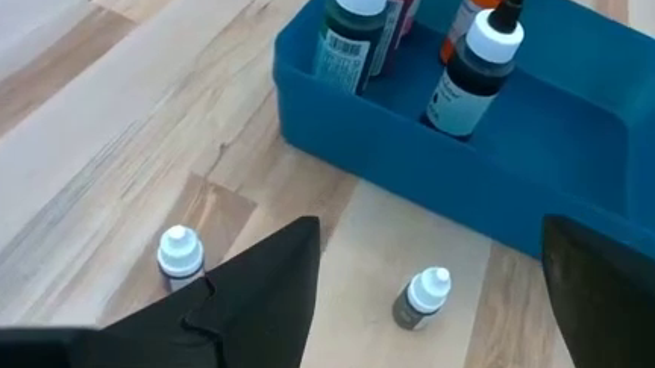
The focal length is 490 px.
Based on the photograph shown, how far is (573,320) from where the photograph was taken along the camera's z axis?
8.7 centimetres

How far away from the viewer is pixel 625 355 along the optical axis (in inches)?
2.78

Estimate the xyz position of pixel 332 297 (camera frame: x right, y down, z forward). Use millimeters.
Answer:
(4, 58, 256)

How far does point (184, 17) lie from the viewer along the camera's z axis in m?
0.353

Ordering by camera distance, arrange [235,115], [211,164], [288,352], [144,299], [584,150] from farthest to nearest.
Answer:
[584,150]
[235,115]
[211,164]
[144,299]
[288,352]

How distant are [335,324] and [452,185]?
96 mm

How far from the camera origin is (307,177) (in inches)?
11.59

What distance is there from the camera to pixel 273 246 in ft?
0.301

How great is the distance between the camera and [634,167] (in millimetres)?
344

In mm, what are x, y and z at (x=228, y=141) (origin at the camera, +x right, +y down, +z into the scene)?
(-58, -26, 300)

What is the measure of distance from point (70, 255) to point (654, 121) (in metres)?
0.391

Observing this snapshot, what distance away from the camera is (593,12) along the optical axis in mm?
335

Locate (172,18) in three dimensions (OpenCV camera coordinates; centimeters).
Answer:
(-10.7, -11.5, 35.0)

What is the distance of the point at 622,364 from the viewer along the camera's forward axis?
72mm

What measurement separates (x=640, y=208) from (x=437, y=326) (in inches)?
7.11

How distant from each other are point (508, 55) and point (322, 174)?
0.417 ft

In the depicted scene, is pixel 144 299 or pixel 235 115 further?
pixel 235 115

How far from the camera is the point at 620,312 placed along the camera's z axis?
71 mm

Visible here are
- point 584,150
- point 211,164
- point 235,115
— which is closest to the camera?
point 211,164

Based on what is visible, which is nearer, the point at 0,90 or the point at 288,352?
the point at 288,352

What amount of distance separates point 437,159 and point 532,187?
51mm

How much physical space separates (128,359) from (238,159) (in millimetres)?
252
